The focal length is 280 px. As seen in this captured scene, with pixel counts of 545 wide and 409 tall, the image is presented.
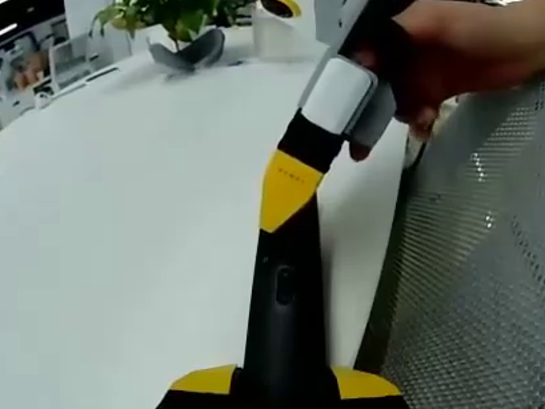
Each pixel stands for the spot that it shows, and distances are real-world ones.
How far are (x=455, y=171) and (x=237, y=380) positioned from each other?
0.613 ft

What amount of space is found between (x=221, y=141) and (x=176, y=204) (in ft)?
0.34

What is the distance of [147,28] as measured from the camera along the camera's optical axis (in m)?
0.54

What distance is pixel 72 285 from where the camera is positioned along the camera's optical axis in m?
0.16

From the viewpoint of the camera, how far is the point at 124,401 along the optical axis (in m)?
0.10

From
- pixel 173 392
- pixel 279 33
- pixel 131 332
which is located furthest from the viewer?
pixel 279 33

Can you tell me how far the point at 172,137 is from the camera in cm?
31.3

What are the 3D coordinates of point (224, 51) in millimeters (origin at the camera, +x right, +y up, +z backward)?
(-142, 443, -720)

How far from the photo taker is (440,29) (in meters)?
0.10

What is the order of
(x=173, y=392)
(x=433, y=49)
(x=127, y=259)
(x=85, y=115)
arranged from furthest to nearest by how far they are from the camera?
1. (x=85, y=115)
2. (x=127, y=259)
3. (x=433, y=49)
4. (x=173, y=392)

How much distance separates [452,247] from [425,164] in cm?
9.2

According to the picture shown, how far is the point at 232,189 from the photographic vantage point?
0.752ft

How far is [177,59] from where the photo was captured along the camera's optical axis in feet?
1.67

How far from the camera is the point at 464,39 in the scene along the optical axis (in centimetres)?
10.2

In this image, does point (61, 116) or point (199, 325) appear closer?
point (199, 325)

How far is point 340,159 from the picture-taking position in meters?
0.26

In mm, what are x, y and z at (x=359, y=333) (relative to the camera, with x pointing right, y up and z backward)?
(45, -67, -131)

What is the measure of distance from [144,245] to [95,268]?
4.3cm

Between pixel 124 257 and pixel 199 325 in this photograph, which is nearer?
pixel 199 325

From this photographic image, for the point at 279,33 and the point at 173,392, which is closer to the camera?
the point at 173,392

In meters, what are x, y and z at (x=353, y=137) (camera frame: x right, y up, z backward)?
(0.040, 0.033, -0.133)

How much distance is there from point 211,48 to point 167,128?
1.139 feet

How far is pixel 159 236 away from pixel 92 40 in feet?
9.92
